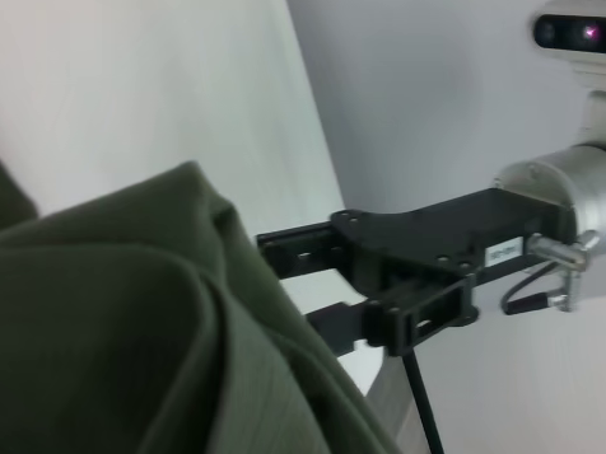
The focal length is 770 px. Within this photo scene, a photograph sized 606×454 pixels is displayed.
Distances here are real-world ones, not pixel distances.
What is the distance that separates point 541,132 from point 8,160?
18.62 inches

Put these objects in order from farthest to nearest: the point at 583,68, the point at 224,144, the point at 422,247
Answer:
1. the point at 224,144
2. the point at 583,68
3. the point at 422,247

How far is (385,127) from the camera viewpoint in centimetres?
71.5

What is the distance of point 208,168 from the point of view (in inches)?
19.74

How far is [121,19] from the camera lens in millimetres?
444

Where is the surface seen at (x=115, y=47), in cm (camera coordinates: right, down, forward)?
(-10.5, -10.1, 43.3)

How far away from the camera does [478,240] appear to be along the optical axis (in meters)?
0.338

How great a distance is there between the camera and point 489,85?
0.672m

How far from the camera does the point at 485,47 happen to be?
2.171 ft

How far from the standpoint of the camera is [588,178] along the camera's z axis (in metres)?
0.384

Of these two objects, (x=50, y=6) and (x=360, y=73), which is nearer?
(x=50, y=6)

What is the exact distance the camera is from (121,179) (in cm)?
41.5

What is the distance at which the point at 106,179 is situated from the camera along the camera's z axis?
0.402 metres

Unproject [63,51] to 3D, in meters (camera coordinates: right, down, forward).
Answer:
(-0.121, -0.089, 0.391)

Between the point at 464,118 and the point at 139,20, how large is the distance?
33.1 cm

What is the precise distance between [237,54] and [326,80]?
0.155 metres

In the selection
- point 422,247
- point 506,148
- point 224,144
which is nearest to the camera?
point 422,247

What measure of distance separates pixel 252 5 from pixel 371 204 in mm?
225

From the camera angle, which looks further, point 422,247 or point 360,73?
point 360,73

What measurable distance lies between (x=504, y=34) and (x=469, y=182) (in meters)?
0.132

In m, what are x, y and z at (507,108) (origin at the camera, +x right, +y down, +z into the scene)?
(0.174, -0.101, 0.675)

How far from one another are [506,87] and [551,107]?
0.135 feet

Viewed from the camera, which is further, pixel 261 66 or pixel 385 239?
pixel 261 66
